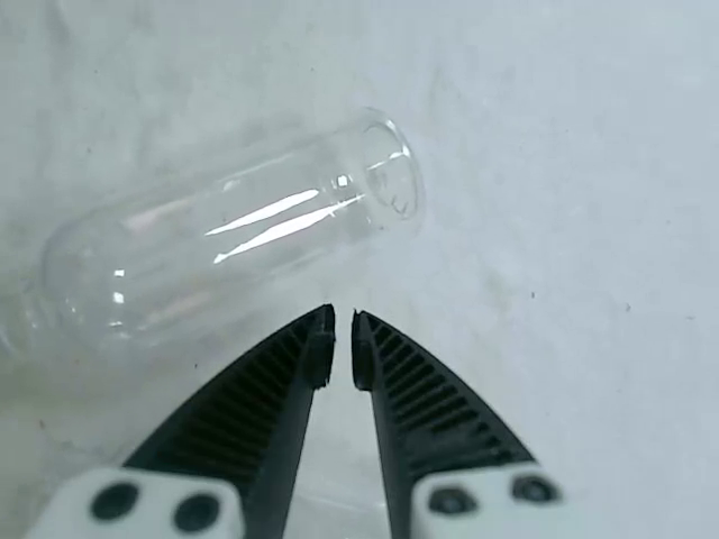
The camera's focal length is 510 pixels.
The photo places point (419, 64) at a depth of 21cm.
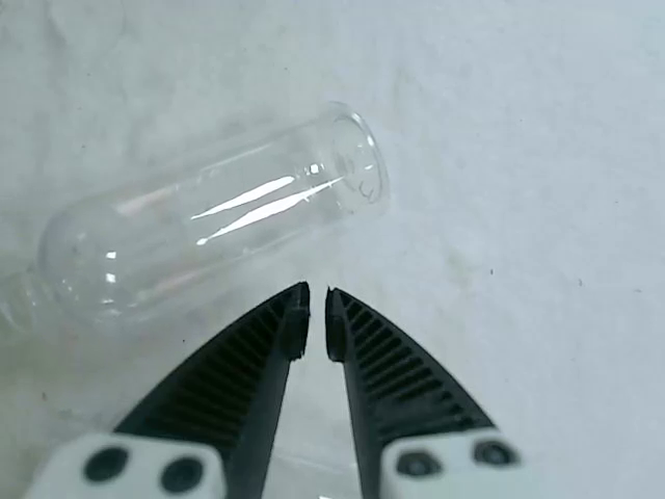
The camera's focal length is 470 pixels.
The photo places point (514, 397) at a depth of 18cm.
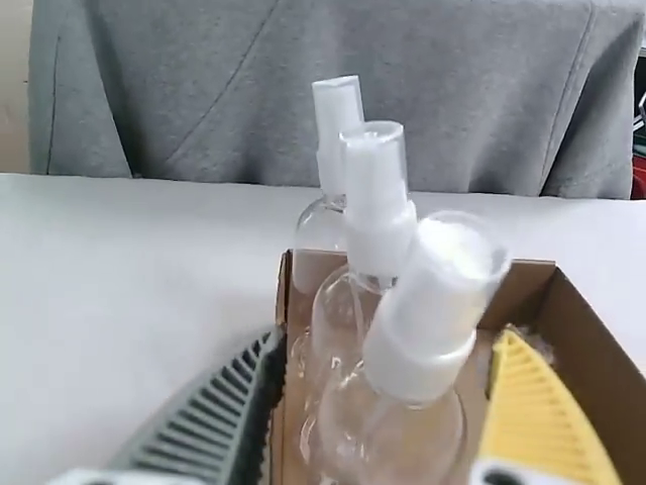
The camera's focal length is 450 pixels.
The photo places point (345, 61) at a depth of 35cm.
